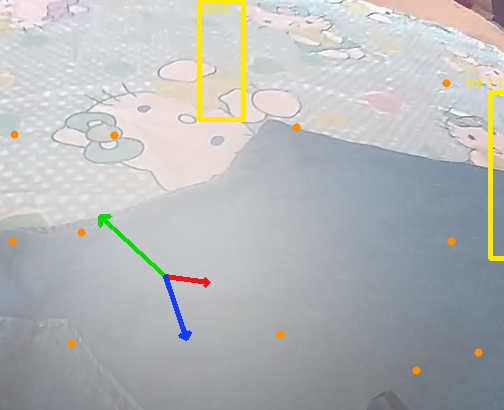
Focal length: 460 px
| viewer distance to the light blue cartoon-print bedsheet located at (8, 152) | 19.1 cm |
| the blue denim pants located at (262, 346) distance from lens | 13.9 cm |
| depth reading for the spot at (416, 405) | 13.7 cm |
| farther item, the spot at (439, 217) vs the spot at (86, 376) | the spot at (439, 217) |
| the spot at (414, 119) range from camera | 31.2 cm |
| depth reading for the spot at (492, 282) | 19.4 cm |
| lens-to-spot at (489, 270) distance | 19.9 cm |
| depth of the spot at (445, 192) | 23.2 cm |
